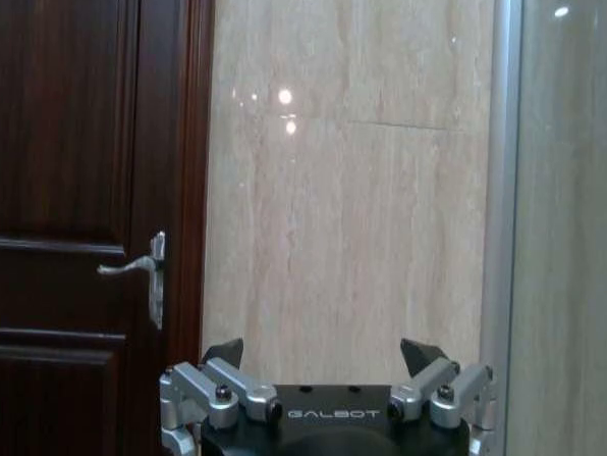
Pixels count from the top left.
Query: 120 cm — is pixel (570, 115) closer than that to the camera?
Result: yes
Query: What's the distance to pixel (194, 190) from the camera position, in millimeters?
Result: The depth is 569 mm.
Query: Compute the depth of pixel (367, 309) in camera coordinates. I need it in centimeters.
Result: Its depth is about 58.7 cm.
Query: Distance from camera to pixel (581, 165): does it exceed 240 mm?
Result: yes
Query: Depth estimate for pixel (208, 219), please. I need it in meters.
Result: Looks like 0.586 m.
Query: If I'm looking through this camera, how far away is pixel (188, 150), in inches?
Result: 22.5 in or so.
